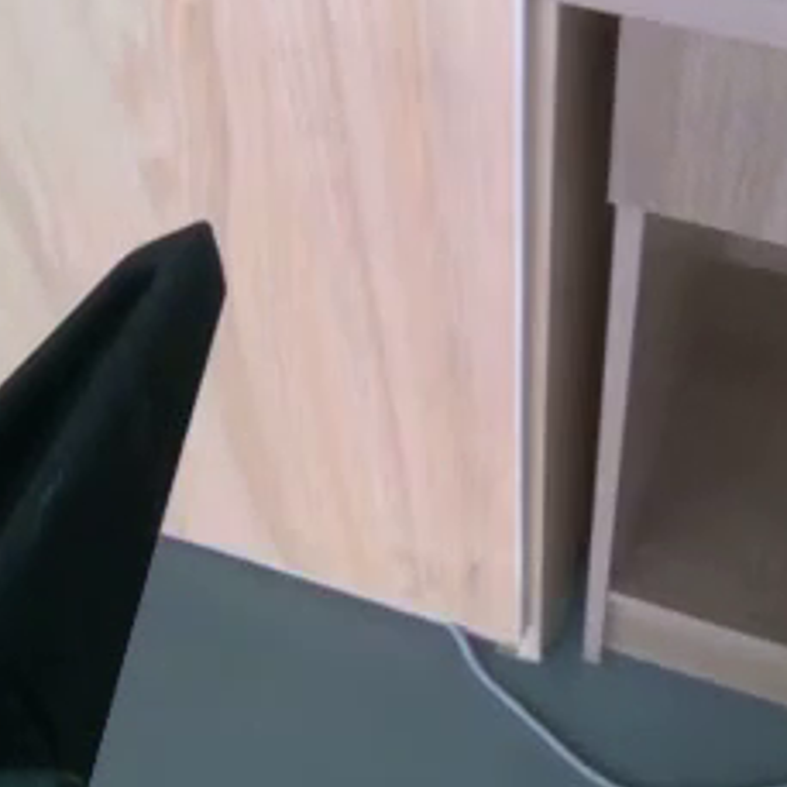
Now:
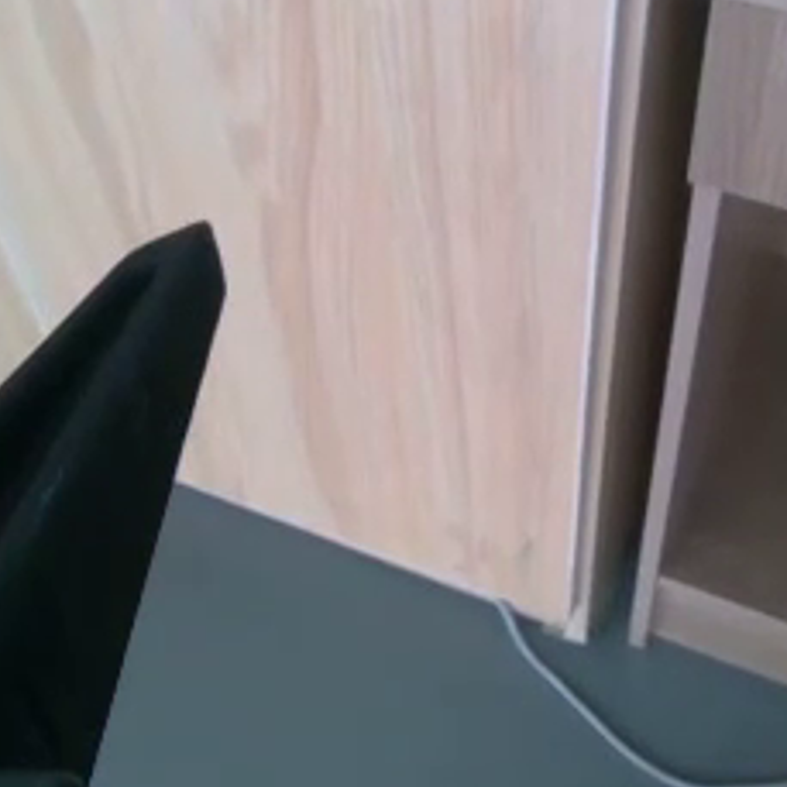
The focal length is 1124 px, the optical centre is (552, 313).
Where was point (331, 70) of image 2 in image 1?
[239, 102]
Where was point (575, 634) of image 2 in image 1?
[529, 652]
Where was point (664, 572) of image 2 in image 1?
[615, 587]
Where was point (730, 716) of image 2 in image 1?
[688, 727]
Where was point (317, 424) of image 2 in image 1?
[253, 457]
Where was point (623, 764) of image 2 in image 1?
[583, 783]
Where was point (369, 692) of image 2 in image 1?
[322, 724]
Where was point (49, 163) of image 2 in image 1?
out of view
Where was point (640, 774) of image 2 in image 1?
out of view
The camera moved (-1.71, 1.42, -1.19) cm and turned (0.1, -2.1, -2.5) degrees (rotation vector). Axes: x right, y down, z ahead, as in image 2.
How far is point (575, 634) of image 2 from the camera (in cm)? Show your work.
Match in image 1: (529, 652)
Lens distortion: small
With the camera's turn undone = (529, 652) rotated by (-0.1, 2.1, 2.5) degrees = (555, 654)
Disparity in x = 555 − 575 = -20 px
Pixels from centre = 555 − 552 = 3 px
Depth = (focal length × move right − pixels from centre × move ahead) / disparity = (1124 × (-1.71) − 3 × (-1.19)) / (-20) = (-1922.04 − (-3.57)) / (-20) = -1918.47 / (-20) = 95.9 cm
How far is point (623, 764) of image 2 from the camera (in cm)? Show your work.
Match in image 1: (583, 783)
Lens distortion: small
With the camera's turn undone = (583, 783) rotated by (-0.1, 2.1, 2.5) degrees = (604, 788)
Disparity in y = 788 − 764 = 24 px
Pixels from centre = 788 − 313 = 475 px
Depth = (focal length × move down − pixels from centre × move ahead) / disparity = (1124 × 1.42 − 475 × (-1.19)) / 24 = (1596.08 − (-565.25)) / 24 = 2161.33 / 24 = 90.1 cm
